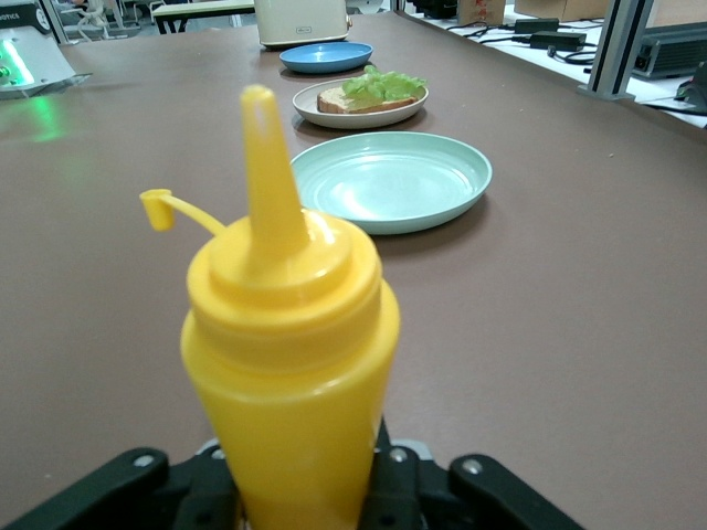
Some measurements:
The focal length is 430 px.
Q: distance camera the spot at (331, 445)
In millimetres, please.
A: about 81 mm
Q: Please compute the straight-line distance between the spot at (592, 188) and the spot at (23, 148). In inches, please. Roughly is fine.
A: about 29 in
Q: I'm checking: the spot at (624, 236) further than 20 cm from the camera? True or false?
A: true
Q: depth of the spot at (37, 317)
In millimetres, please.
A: about 306 mm
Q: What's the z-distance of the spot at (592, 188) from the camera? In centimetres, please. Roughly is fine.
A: about 41 cm
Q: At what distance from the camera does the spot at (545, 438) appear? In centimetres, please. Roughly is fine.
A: about 21 cm
